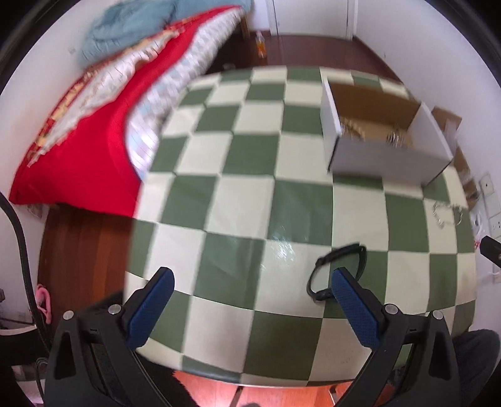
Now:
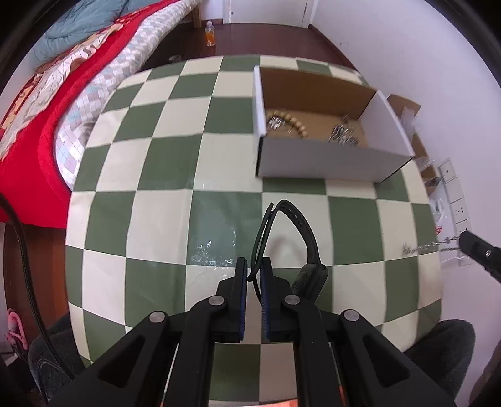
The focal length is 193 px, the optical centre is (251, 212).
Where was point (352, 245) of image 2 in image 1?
[404, 236]
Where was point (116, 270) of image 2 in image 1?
[191, 243]
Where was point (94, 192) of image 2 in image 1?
[173, 174]
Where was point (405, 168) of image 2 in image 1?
[446, 173]
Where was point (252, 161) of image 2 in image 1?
[324, 158]
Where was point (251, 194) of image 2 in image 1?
[324, 185]
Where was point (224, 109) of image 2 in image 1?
[295, 113]
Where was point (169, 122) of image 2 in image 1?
[245, 120]
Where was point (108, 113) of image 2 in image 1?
[183, 109]
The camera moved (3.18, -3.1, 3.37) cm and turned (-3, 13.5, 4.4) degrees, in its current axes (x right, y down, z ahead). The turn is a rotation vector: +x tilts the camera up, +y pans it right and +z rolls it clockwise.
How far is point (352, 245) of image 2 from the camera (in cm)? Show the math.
In image 1: (404, 236)
Lens distortion: too large to triangulate
Estimated depth ≈ 19.5 cm
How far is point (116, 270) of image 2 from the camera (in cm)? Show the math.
In image 1: (191, 243)
Lens distortion: too large to triangulate
Estimated depth ≈ 17.2 cm
